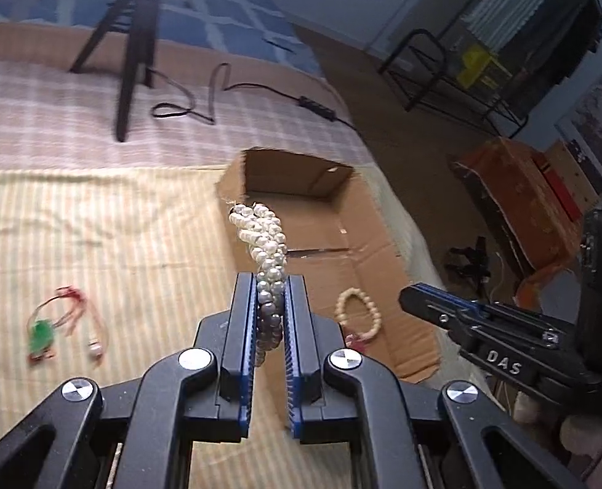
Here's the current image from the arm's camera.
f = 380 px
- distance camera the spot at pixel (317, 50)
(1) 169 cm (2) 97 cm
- (1)
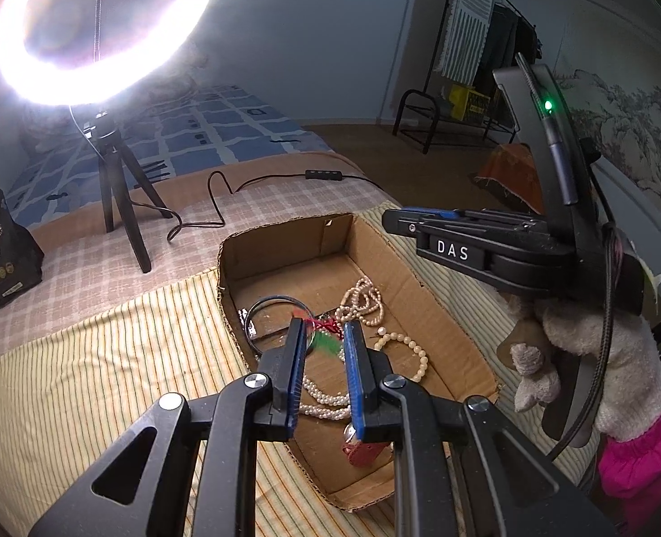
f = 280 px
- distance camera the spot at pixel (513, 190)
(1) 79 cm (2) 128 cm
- (2)
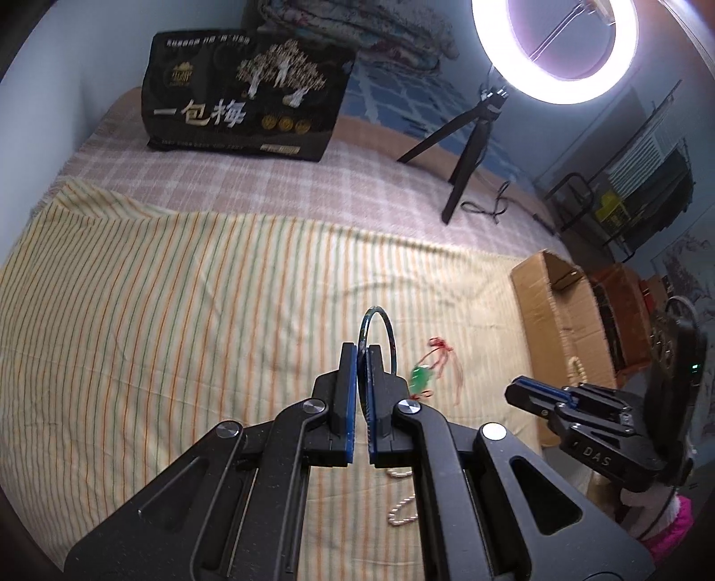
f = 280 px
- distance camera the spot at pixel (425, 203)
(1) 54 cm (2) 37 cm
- (2)
